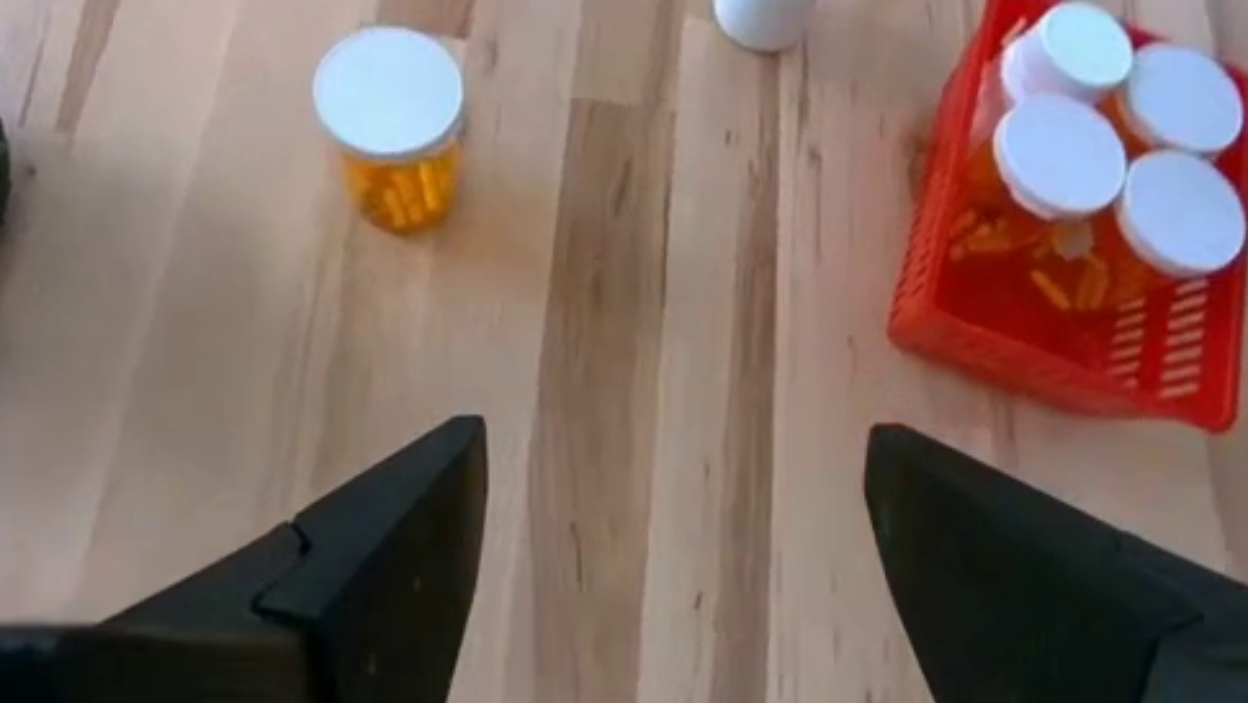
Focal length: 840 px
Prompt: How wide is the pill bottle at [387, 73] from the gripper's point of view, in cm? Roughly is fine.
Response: 4cm wide.

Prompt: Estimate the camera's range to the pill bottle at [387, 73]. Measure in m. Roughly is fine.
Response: Maybe 0.25m.

